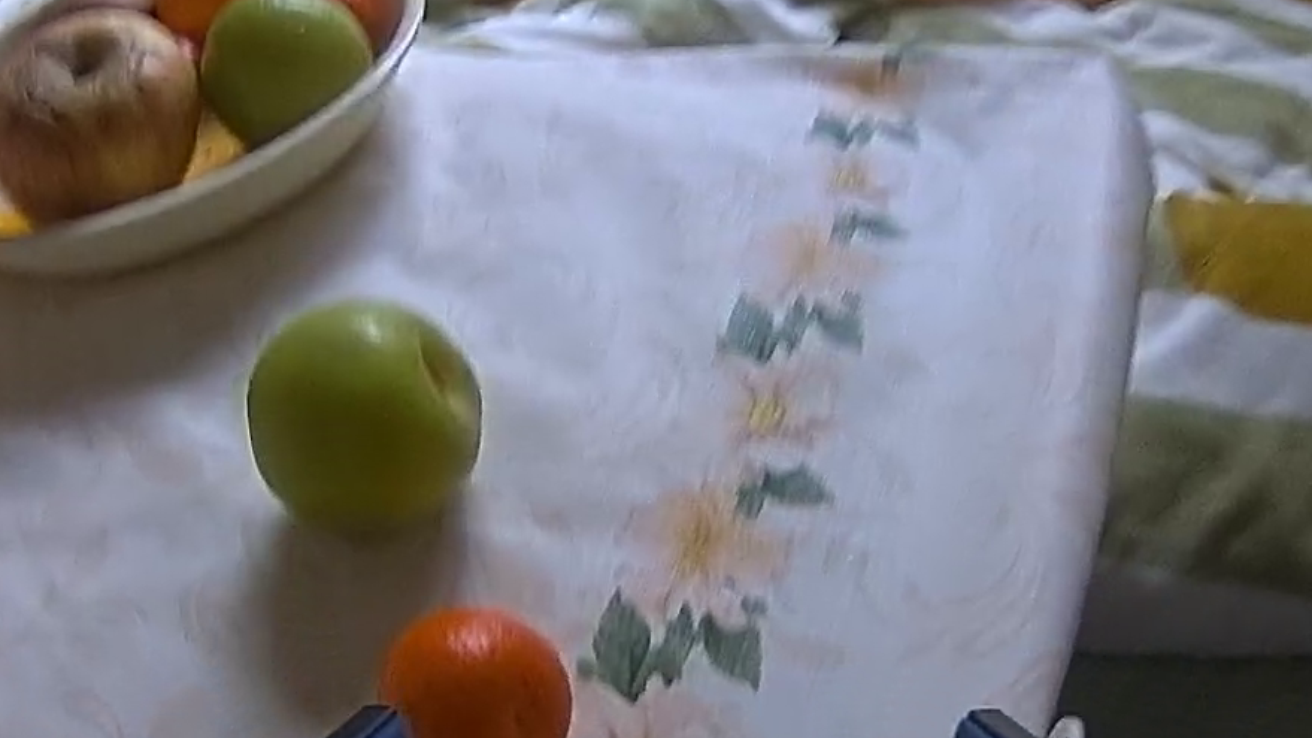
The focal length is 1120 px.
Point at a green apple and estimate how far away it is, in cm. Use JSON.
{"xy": [364, 411], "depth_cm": 21.8}
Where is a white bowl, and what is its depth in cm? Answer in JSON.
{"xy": [208, 208], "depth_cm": 28.5}
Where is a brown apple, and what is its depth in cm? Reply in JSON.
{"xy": [91, 114], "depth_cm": 26.9}
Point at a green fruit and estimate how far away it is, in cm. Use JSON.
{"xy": [282, 47], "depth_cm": 29.9}
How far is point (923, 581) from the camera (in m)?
0.23
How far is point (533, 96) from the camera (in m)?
0.36
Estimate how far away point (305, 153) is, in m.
0.30
